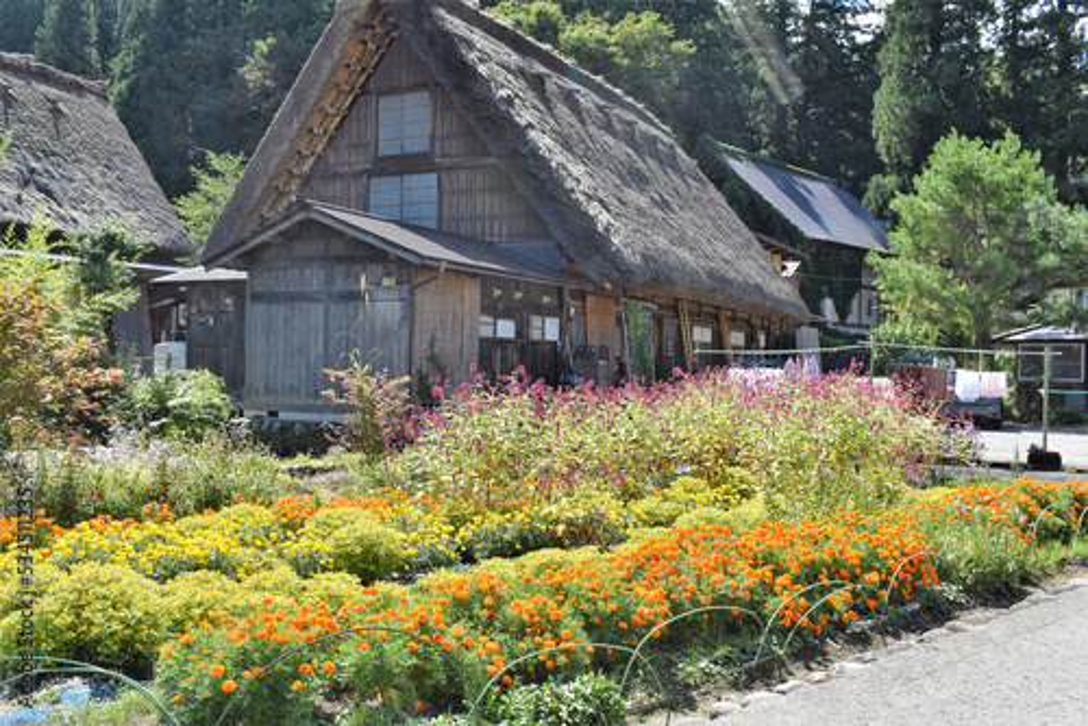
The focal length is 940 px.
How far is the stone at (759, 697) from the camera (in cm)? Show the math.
Edges: (741, 704), (780, 694)
True size ≈ 20.2 cm
Apparent size = √((780 − 741)² + (704 − 694)²) = 40 px
Depth = focal length × true size / apparent size = 940 × 20.2 / 40 = 474.7 cm
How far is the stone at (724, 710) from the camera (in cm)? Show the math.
Edges: (707, 715), (740, 703)
True size ≈ 17.1 cm
Apparent size = √((740 − 707)² + (715 − 703)²) = 35 px
Depth = focal length × true size / apparent size = 940 × 17.1 / 35 = 459.3 cm
